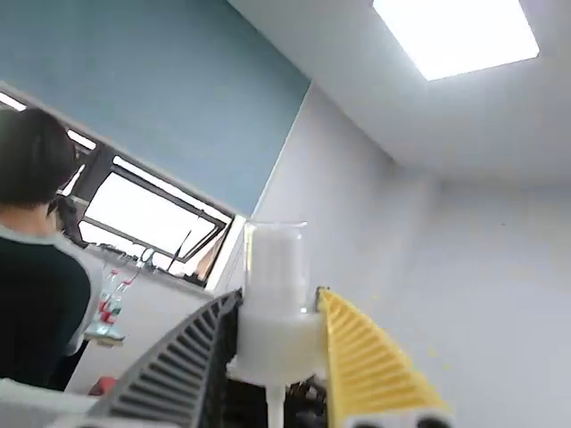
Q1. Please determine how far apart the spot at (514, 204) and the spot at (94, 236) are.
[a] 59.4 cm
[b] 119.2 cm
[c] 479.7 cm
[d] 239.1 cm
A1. [d] 239.1 cm

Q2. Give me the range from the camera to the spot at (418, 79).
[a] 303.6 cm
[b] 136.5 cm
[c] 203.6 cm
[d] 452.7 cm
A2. [c] 203.6 cm

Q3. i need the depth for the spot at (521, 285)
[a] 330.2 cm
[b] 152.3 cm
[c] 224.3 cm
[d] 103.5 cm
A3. [c] 224.3 cm

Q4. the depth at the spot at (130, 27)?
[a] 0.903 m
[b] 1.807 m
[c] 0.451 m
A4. [b] 1.807 m

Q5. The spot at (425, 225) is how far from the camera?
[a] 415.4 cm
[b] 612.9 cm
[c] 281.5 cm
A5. [c] 281.5 cm

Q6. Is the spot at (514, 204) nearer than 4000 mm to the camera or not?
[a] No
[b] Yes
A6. [b] Yes

